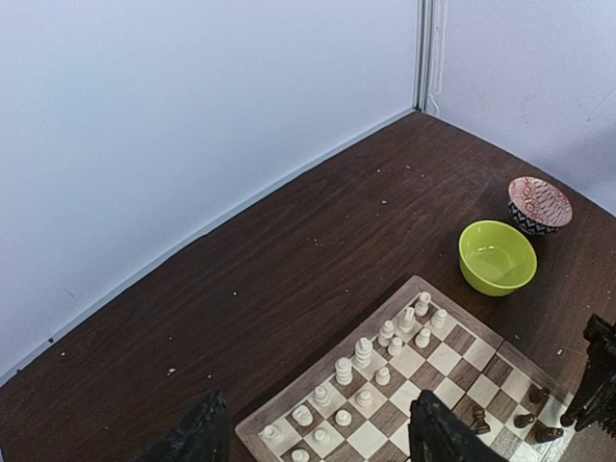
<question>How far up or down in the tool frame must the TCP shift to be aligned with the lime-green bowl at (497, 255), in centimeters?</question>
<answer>10.7 down</answer>
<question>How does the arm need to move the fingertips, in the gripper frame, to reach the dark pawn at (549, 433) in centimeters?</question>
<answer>22.9 to the right, 18.1 down, 6.6 forward</answer>
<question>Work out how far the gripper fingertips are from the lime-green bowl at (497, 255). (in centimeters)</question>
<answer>41.9</answer>
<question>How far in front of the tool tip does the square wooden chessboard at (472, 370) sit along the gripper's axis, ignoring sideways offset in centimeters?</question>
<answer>16.3</answer>
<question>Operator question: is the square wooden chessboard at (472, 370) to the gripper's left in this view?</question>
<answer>No</answer>
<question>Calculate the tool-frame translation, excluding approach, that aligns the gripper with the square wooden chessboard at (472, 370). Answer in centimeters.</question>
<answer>16.9 to the right, 17.2 down</answer>
